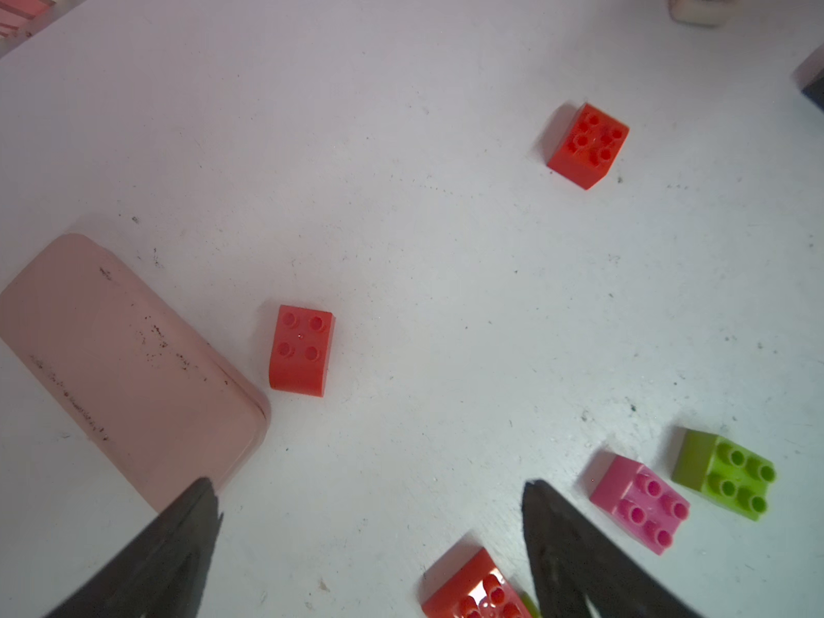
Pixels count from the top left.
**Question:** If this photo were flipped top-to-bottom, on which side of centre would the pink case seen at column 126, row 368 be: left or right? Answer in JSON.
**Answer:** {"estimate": "left"}

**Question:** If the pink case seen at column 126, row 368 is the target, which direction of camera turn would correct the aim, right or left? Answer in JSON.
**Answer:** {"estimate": "left"}

